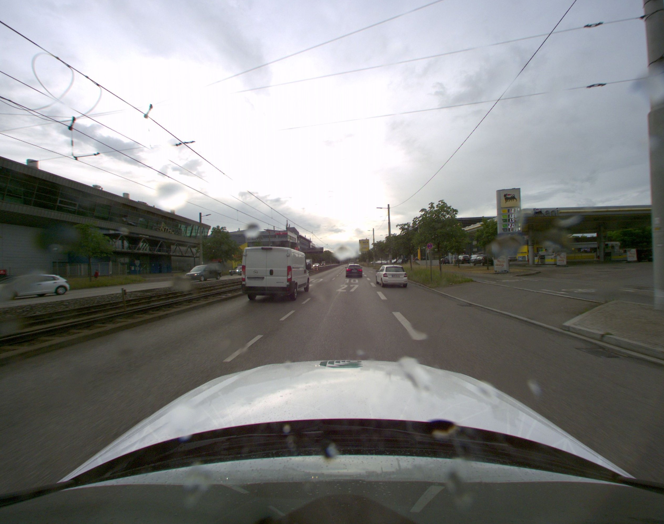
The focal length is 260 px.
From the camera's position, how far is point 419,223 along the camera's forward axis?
18598mm

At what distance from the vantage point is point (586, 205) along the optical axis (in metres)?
25.6

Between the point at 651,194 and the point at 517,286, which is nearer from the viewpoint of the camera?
the point at 651,194

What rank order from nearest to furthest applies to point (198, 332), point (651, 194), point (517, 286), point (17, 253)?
point (198, 332)
point (651, 194)
point (517, 286)
point (17, 253)

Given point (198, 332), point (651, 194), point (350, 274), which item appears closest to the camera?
point (198, 332)

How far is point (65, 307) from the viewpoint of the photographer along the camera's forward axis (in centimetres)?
1080

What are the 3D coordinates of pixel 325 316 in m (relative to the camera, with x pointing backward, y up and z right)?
(-7.57, -1.60, -0.18)

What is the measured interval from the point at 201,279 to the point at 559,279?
98.5 feet

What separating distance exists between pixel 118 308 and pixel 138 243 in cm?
5801

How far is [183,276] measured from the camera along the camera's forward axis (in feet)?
148

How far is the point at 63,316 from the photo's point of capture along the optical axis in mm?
9812

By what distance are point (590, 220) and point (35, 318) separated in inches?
1836

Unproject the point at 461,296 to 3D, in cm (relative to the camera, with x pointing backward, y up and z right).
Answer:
(-1157, -155, 592)

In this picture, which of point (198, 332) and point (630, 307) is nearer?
point (198, 332)

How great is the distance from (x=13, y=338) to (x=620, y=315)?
46.7ft

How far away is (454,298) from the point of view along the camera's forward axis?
11.1 m

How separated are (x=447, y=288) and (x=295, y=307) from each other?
9410mm

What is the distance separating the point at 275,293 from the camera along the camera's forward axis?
9.48 metres

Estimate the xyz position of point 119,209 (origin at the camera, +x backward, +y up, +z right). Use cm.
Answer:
(-5073, 1017, -4132)

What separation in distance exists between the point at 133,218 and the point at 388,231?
5274cm

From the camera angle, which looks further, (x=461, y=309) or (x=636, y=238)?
(x=636, y=238)

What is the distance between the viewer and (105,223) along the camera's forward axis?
4813 centimetres

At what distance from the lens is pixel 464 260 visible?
51490 mm
